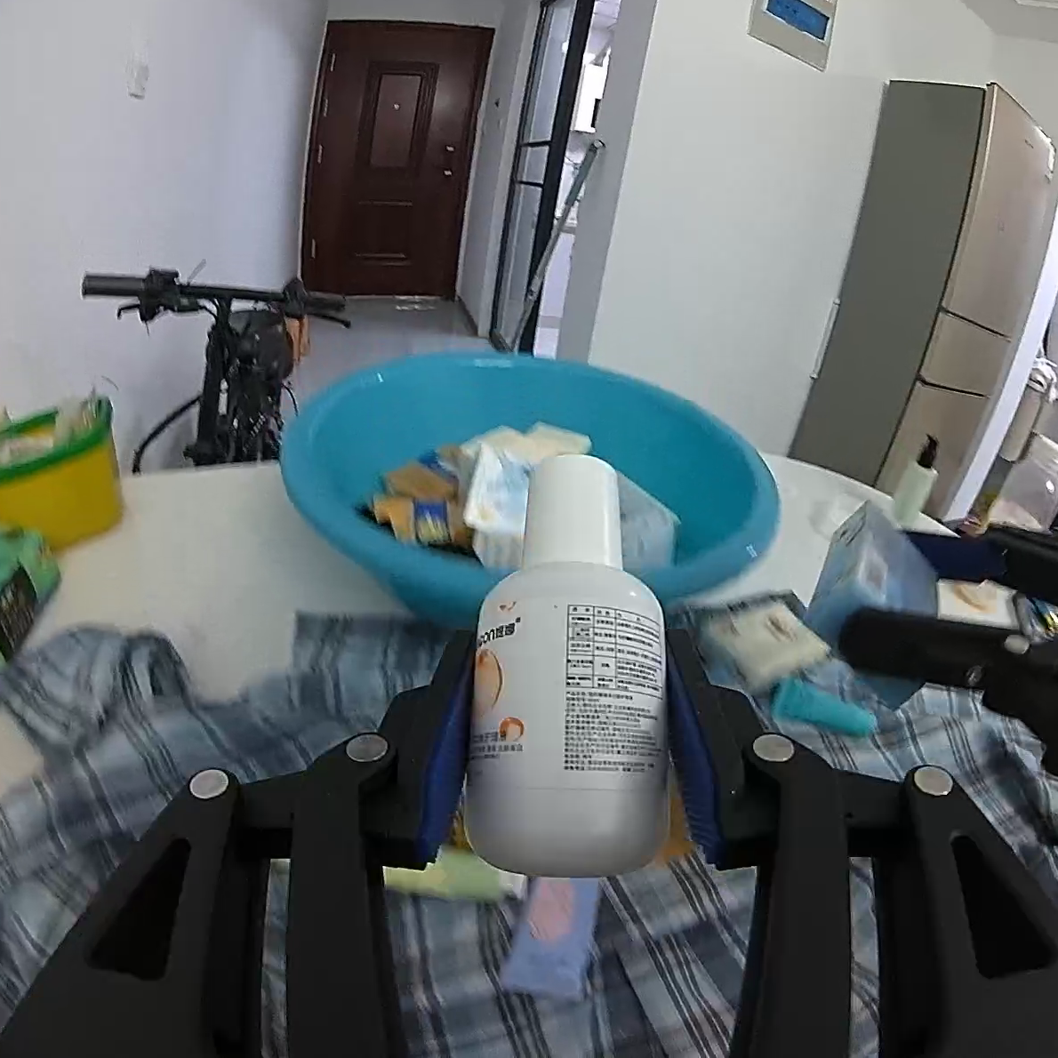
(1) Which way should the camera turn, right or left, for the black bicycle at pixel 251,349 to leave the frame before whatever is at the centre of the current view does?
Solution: Right.
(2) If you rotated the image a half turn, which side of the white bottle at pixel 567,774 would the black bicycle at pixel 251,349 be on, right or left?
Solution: Right.
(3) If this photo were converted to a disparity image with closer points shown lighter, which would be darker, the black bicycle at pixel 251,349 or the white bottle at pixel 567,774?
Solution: The black bicycle.
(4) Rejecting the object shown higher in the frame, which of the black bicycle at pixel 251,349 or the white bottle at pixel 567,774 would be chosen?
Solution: The white bottle.
